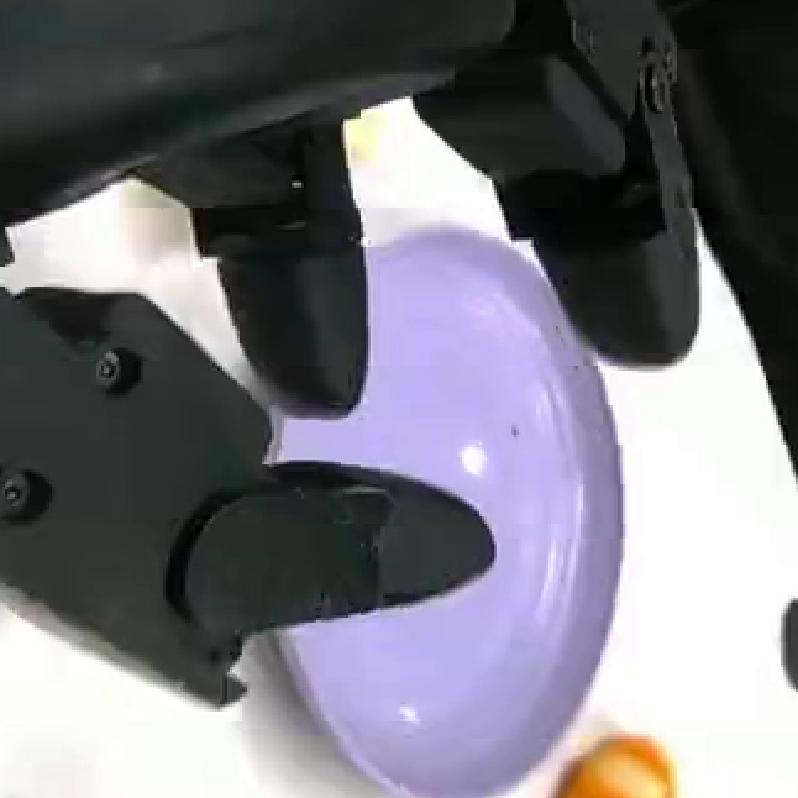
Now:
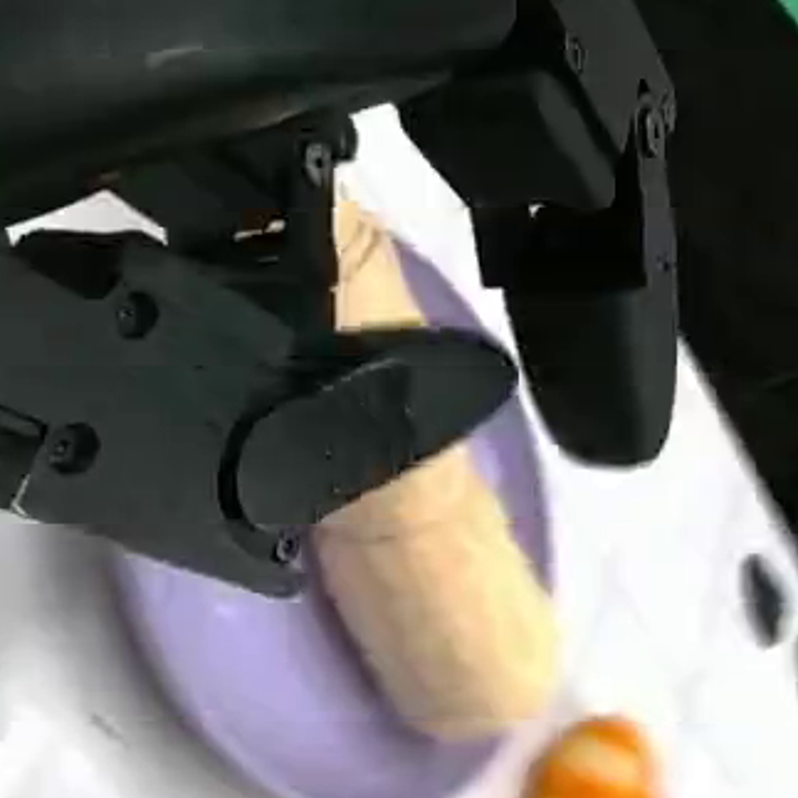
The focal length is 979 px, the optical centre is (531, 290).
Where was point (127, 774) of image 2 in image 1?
[234, 720]
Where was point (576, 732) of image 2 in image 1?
[609, 748]
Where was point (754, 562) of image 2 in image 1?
[797, 608]
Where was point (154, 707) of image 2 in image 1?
[263, 664]
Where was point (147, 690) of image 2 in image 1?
[259, 648]
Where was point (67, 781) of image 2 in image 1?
[187, 718]
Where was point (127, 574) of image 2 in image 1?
hidden
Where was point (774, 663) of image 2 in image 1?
out of view
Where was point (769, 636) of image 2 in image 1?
out of view
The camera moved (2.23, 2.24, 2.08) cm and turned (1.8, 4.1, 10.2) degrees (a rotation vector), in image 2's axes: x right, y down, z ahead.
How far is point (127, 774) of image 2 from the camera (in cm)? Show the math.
In image 1: (234, 720)
Lens distortion: too large to triangulate
Depth by eye ≈ 24.0 cm
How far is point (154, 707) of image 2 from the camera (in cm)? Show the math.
In image 1: (263, 664)
Lens distortion: too large to triangulate
Depth by eye ≈ 25.3 cm
